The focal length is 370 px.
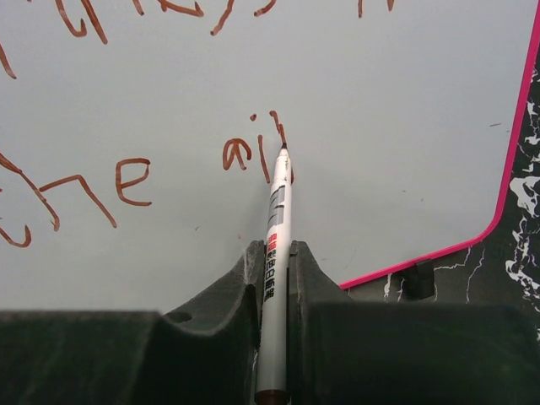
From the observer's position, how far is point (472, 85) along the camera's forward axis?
0.20 metres

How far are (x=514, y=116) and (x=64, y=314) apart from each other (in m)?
0.26

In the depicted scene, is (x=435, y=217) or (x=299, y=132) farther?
(x=435, y=217)

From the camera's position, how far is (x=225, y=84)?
176mm

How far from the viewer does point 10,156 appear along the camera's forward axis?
0.17m

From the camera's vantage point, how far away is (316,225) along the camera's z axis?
229 mm

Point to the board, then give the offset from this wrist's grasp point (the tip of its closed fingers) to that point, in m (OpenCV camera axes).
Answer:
(378, 126), offset (0.058, -0.062, 0.055)

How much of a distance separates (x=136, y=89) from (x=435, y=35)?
0.496 ft

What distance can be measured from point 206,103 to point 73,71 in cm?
5.6

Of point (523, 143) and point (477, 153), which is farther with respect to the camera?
point (523, 143)

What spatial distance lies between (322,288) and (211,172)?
4.77 inches

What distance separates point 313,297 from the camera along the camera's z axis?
85mm

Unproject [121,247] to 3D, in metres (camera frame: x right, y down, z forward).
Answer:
(-0.082, 0.025, 0.209)

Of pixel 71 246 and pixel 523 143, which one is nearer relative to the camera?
pixel 71 246

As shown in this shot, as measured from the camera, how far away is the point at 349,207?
228 millimetres

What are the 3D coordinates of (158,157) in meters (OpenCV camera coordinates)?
(-0.055, -0.023, 0.188)

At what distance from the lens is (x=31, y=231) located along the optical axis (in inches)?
7.59

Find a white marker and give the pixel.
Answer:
(275, 245)

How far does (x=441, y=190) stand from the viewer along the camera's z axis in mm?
236
